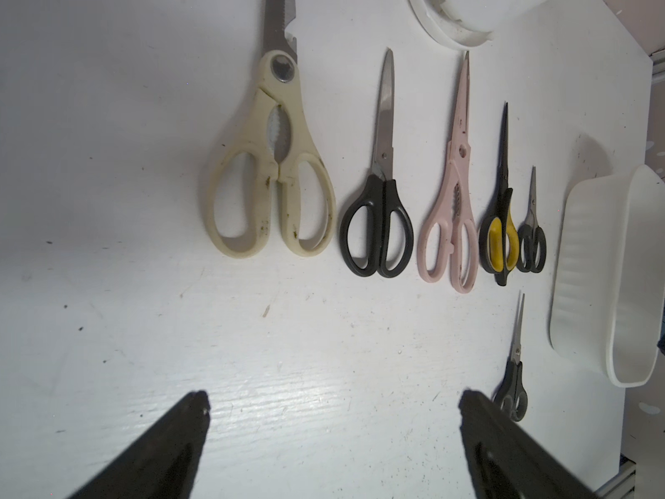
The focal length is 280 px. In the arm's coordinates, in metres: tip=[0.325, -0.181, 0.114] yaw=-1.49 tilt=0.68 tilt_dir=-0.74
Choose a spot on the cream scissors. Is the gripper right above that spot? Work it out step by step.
Cream scissors: pixel (276, 164)
Where the gripper would land: (257, 323)
Offset right in the image: about 0.009 m
Offset up in the image: about 0.095 m
Image right, in the arm's axes = (cos(yaw), sin(yaw)) = (cos(-1.49), sin(-1.49)) = (0.081, -0.997)
Image up, in the arm's axes = (-sin(yaw), cos(yaw)) = (0.997, 0.081)
Move = offset right * image right + offset up * image up = 0.009 * (0.081, -0.997) + 0.095 * (0.997, 0.081) = (0.095, -0.001) m
Target = tip + move = (0.325, -0.181) + (0.095, -0.001) = (0.420, -0.182) m
Length of the move = sqrt(0.095^2 + (-0.001)^2) = 0.095 m
Lined up (within 0.02 m)? 0.095 >= 0.02, so no
